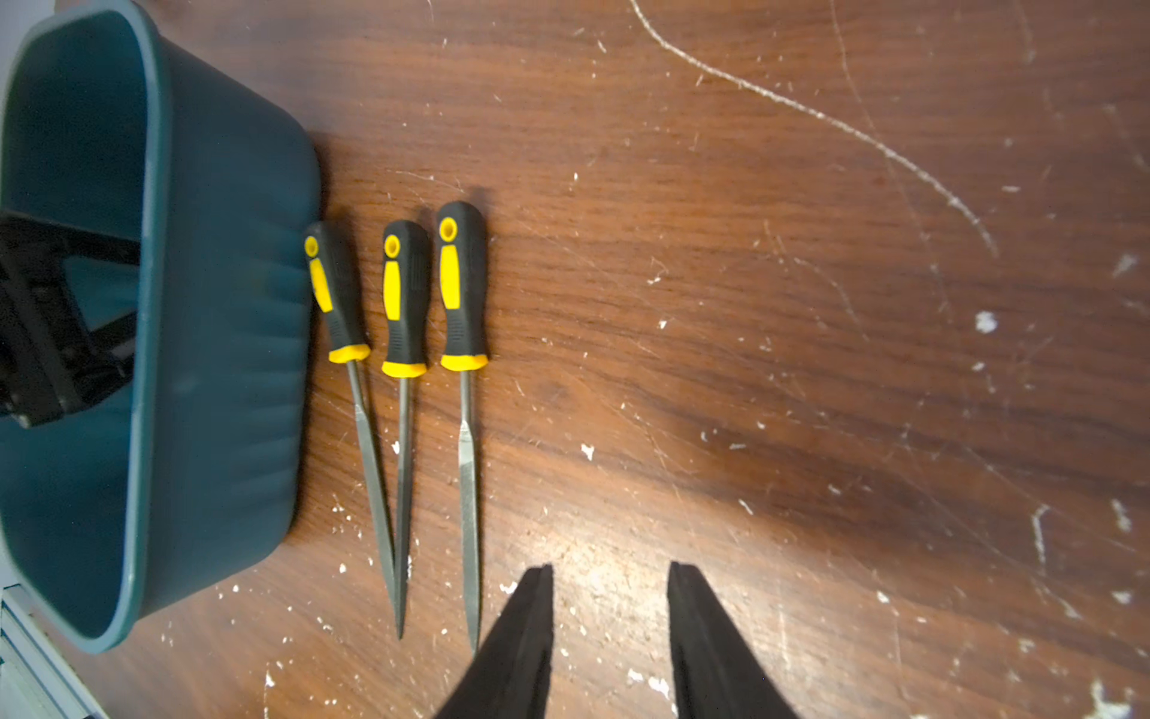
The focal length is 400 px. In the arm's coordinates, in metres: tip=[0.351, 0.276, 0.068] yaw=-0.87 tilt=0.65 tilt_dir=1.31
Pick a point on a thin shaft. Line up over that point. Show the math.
Thin shaft: pixel (373, 480)
Spot straight below the gripper: (662, 527)
Gap right in the image ≈ -0.139 m
Gap up in the image ≈ 0.002 m
Image right, in the arm's axes = (cos(yaw), sin(yaw)) = (cos(-0.87), sin(-0.87)) = (0.645, -0.764)
Image up, in the arm's axes = (-sin(yaw), cos(yaw)) = (0.764, 0.645)
Move = gap right · image right + gap up · image up = -0.139 · (0.645, -0.764) + 0.002 · (0.764, 0.645) = (-0.088, 0.107) m
Goal = tip + move = (0.351, 0.276) + (-0.088, 0.107) = (0.263, 0.383) m
Length of the move = √((-0.088)² + 0.107²) = 0.139 m
Lined up to begin with (within 0.02 m)? 0.139 ≥ 0.02, so no
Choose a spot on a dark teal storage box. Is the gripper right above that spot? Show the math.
Dark teal storage box: pixel (150, 490)
Spot straight below the gripper: (662, 527)
Gap right in the image ≈ -0.179 m
Gap up in the image ≈ 0.007 m
Image right, in the arm's axes = (cos(yaw), sin(yaw)) = (cos(-0.87), sin(-0.87)) = (0.645, -0.764)
Image up, in the arm's axes = (-sin(yaw), cos(yaw)) = (0.764, 0.645)
Move = gap right · image right + gap up · image up = -0.179 · (0.645, -0.764) + 0.007 · (0.764, 0.645) = (-0.110, 0.141) m
Goal = tip + move = (0.351, 0.276) + (-0.110, 0.141) = (0.241, 0.417) m
Length of the move = √((-0.110)² + 0.141²) = 0.179 m
Lined up (within 0.02 m)? 0.179 ≥ 0.02, so no
